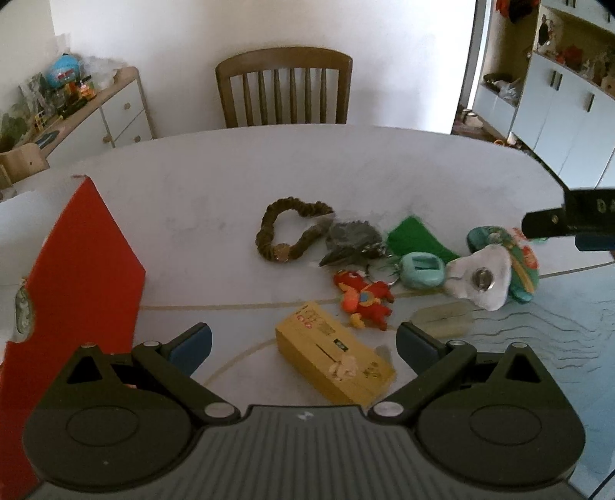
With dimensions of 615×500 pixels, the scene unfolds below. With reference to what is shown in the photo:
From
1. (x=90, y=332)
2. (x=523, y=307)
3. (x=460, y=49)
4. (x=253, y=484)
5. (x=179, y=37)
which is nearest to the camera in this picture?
(x=253, y=484)

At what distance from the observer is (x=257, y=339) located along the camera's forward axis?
193 mm

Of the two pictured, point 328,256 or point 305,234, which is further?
point 305,234

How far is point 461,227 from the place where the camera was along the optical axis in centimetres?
26.2

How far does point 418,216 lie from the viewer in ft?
0.89

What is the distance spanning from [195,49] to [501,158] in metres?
0.98

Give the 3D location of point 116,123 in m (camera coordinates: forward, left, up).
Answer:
(0.687, 0.590, 0.415)

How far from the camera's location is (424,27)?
737mm

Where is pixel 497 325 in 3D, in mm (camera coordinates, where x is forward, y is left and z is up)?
(192, -157, -56)

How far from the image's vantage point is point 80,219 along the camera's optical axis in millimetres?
138

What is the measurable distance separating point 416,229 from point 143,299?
252 mm

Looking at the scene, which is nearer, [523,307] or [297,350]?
[297,350]

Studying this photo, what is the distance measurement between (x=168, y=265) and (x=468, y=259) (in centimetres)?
25.1

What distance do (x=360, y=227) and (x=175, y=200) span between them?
20.0cm

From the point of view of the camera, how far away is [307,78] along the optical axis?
0.85 m

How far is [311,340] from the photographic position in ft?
0.53

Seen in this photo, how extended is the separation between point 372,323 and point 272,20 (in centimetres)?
99.9

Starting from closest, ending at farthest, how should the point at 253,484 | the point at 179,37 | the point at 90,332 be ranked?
the point at 253,484 → the point at 90,332 → the point at 179,37

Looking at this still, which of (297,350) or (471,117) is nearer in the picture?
(297,350)

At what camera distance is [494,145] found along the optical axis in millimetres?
393

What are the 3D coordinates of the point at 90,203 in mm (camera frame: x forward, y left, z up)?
(148, 141, 35)

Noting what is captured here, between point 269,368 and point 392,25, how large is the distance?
110.7 centimetres

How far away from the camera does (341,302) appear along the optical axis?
203 mm
